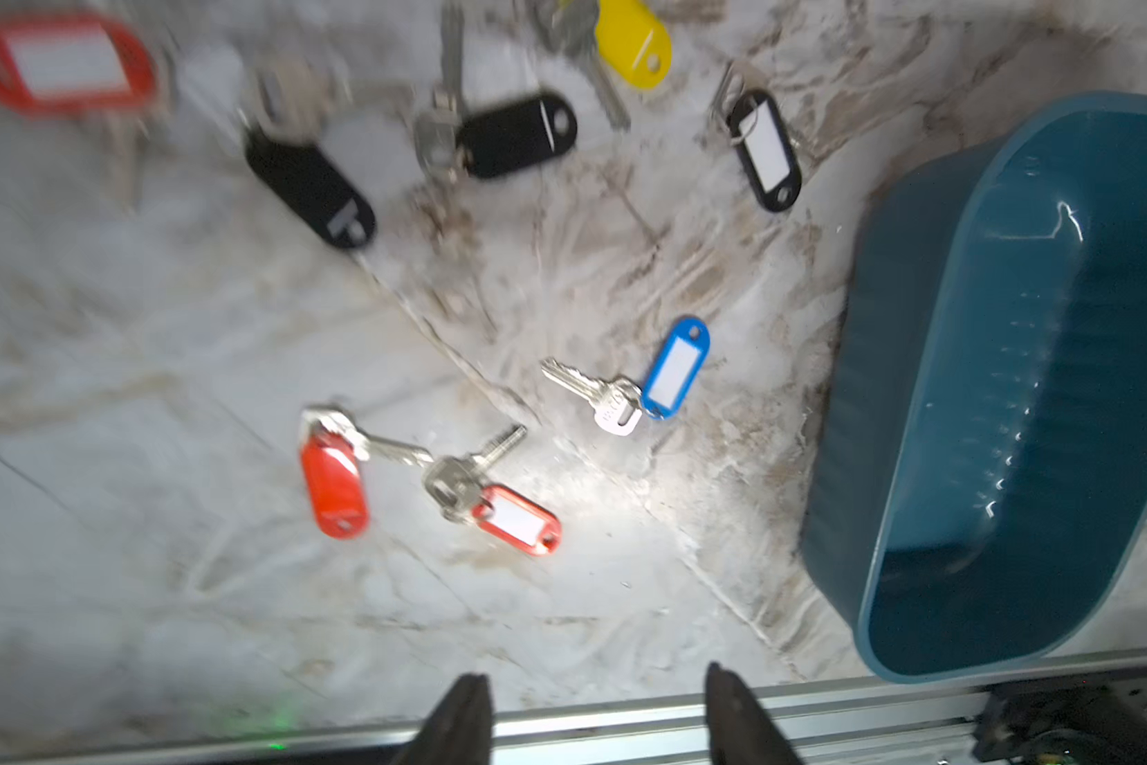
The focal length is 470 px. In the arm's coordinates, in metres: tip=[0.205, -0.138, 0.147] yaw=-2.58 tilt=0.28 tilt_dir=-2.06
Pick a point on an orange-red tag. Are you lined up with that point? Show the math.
Orange-red tag: at (57, 64)
Where the gripper would land: (532, 446)
Error right in the picture ~ -0.143 m
Error up in the picture ~ 0.136 m
Picture right, in the arm's axes = (cos(yaw), sin(yaw)) = (cos(-2.58), sin(-2.58)) = (-0.846, -0.533)
Picture up, in the arm's axes = (-sin(yaw), cos(yaw)) = (0.533, -0.846)
Move = error right * picture right + error up * picture up = -0.143 * (-0.846, -0.533) + 0.136 * (0.533, -0.846) = (0.193, -0.039) m
New position = tip + move = (0.205, -0.138) + (0.193, -0.039) = (0.398, -0.177) m
Distance to move = sqrt(0.193**2 + (-0.039)**2) = 0.197 m
Lined up (within 0.02 m)? 0.197 >= 0.02, so no
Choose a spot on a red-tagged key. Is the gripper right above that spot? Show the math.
Red-tagged key: at (509, 517)
Where the gripper would land: (532, 446)
Error right in the picture ~ -0.013 m
Error up in the picture ~ -0.032 m
Picture right, in the arm's axes = (cos(yaw), sin(yaw)) = (cos(-2.58), sin(-2.58)) = (-0.846, -0.533)
Picture up, in the arm's axes = (-sin(yaw), cos(yaw)) = (0.533, -0.846)
Move = error right * picture right + error up * picture up = -0.013 * (-0.846, -0.533) + (-0.032) * (0.533, -0.846) = (-0.006, 0.034) m
New position = tip + move = (0.205, -0.138) + (-0.006, 0.034) = (0.199, -0.104) m
Distance to move = sqrt((-0.006)**2 + 0.034**2) = 0.035 m
Lined up (within 0.02 m)? 0.035 >= 0.02, so no
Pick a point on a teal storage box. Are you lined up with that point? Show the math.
Teal storage box: at (1058, 255)
Where the gripper would land: (532, 446)
Error right in the picture ~ 0.282 m
Error up in the picture ~ 0.080 m
Picture right, in the arm's axes = (cos(yaw), sin(yaw)) = (cos(-2.58), sin(-2.58)) = (-0.846, -0.533)
Picture up, in the arm's axes = (-sin(yaw), cos(yaw)) = (0.533, -0.846)
Move = error right * picture right + error up * picture up = 0.282 * (-0.846, -0.533) + 0.080 * (0.533, -0.846) = (-0.196, -0.218) m
New position = tip + move = (0.205, -0.138) + (-0.196, -0.218) = (0.009, -0.356) m
Distance to move = sqrt((-0.196)**2 + (-0.218)**2) = 0.293 m
Lined up (within 0.02 m)? 0.293 >= 0.02, so no
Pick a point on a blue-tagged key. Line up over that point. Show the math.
Blue-tagged key: at (685, 350)
Where the gripper would land: (532, 446)
Error right in the picture ~ 0.073 m
Error up in the picture ~ 0.041 m
Picture right, in the arm's axes = (cos(yaw), sin(yaw)) = (cos(-2.58), sin(-2.58)) = (-0.846, -0.533)
Picture up, in the arm's axes = (-sin(yaw), cos(yaw)) = (0.533, -0.846)
Move = error right * picture right + error up * picture up = 0.073 * (-0.846, -0.533) + 0.041 * (0.533, -0.846) = (-0.040, -0.074) m
New position = tip + move = (0.205, -0.138) + (-0.040, -0.074) = (0.165, -0.212) m
Distance to move = sqrt((-0.040)**2 + (-0.074)**2) = 0.084 m
Already lined up (within 0.02 m)? 0.084 >= 0.02, so no
